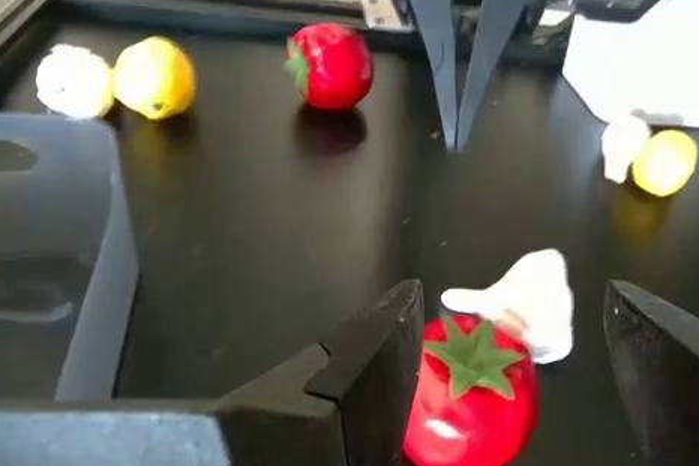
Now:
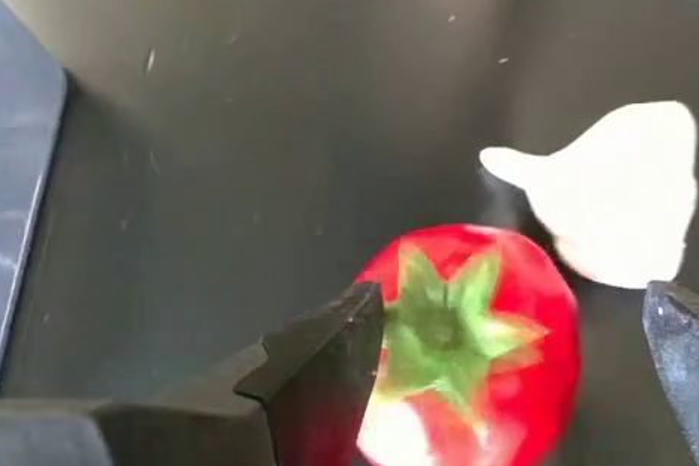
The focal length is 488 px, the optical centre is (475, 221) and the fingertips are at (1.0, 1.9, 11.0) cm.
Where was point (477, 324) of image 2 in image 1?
[490, 354]
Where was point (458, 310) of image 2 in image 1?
[477, 348]
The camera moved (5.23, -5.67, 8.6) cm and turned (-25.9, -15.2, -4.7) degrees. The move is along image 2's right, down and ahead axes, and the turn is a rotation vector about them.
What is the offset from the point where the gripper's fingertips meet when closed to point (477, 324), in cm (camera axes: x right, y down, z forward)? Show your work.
Same point in image 1: (490, 354)
Lens distortion: small
With the camera's turn undone = (490, 354) rotated by (25.9, 15.2, 4.7) degrees = (622, 135)
Shift in y = 135 - 324 = -189 px
Pixels from centre = 135 - 221 = -86 px
Depth = (focal length × move down - pixels from centre × move ahead) / shift = (488 × (-5.67) - (-86) × 8.6) / (-189) = (-2766.96 - (-739.6)) / (-189) = -2027.36 / (-189) = 10.7 cm
Right of the camera = (x - centre x) × depth / focal length = (477 - 475) × 10.7 / 488 = 0.0 cm
Down from the camera = (y - centre y) × depth / focal length = (324 - 221) × 10.7 / 488 = 2.3 cm
Offset = (right, down, depth) - fingertips = (0.0, 2.3, 10.7) - (1.0, 1.9, 11.0) = (-1.0, 0.4, -0.3) cm
Between the fingers? yes
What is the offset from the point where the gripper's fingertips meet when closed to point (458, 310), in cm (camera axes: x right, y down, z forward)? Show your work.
Same point in image 1: (477, 348)
Lens distortion: small
With the camera's turn undone = (477, 348) rotated by (25.9, 15.2, 4.7) degrees = (609, 128)
Shift in y = 128 - 310 = -182 px
Pixels from centre = 128 - 221 = -93 px
Depth = (focal length × move down - pixels from centre × move ahead) / shift = (488 × (-5.67) - (-93) × 8.6) / (-182) = (-2766.96 - (-799.8)) / (-182) = -1967.16 / (-182) = 10.8 cm
Right of the camera = (x - centre x) × depth / focal length = (458 - 475) × 10.8 / 488 = -0.4 cm
Down from the camera = (y - centre y) × depth / focal length = (310 - 221) × 10.8 / 488 = 2.0 cm
Offset = (right, down, depth) - fingertips = (-0.4, 2.0, 10.8) - (1.0, 1.9, 11.0) = (-1.4, 0.1, -0.2) cm
Between the fingers? yes
